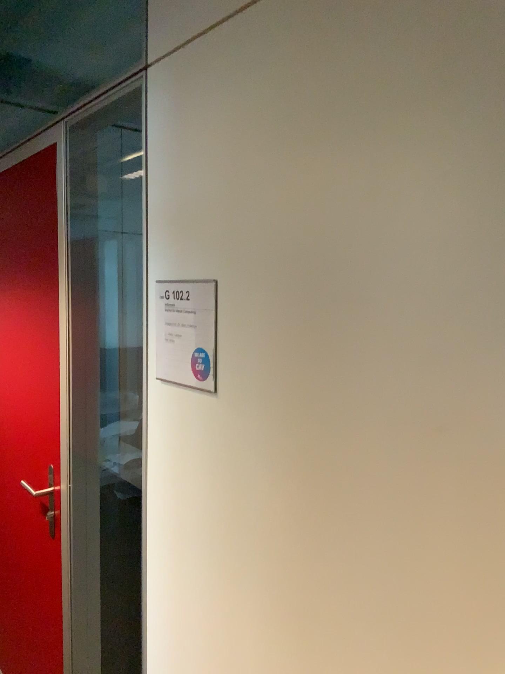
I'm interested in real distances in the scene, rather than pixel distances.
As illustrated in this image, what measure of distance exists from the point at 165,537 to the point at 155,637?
0.25 metres

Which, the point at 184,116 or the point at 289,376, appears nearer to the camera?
the point at 289,376

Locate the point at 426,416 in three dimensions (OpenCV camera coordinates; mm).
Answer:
(217, 107, 695)

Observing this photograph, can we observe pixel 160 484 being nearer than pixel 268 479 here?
No

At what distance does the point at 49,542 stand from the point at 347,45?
1.70 m

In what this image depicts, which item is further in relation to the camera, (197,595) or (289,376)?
(197,595)

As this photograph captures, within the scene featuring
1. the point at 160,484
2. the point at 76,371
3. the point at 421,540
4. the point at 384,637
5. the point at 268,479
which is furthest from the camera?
the point at 76,371

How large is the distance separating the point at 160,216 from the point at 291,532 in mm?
676

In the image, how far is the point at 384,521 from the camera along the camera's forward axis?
0.75m

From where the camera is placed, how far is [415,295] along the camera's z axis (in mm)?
701

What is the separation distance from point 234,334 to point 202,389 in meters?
0.15

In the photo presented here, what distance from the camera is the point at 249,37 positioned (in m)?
0.94

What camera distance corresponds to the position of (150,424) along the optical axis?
124cm

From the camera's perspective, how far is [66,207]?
1615 mm

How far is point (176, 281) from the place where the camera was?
1132 millimetres

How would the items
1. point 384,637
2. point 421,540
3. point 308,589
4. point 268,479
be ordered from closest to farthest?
point 421,540
point 384,637
point 308,589
point 268,479

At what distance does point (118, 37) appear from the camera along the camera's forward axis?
3088 mm

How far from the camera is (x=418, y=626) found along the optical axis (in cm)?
71

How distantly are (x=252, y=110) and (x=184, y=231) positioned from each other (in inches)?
10.9

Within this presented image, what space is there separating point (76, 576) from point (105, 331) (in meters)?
0.74

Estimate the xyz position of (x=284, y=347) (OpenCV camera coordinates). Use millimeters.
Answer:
(52, 29, 896)

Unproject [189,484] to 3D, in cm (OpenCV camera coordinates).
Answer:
(-12, 31, 113)

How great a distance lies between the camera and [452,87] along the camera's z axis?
2.14 feet
